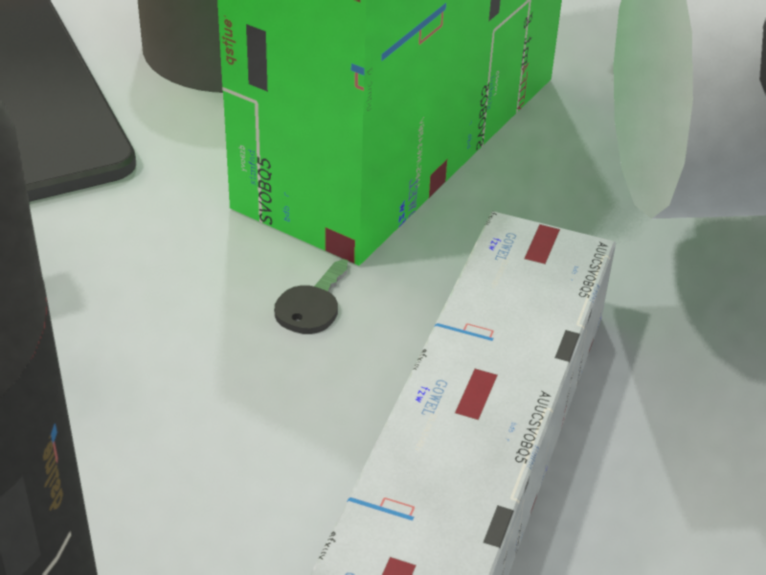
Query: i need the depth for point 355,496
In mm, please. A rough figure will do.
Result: 362
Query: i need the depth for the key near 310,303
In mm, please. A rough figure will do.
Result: 469
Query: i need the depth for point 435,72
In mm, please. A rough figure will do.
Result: 481
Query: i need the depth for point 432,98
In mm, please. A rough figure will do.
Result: 487
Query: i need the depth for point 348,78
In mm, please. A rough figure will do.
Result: 439
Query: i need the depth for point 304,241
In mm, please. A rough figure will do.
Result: 498
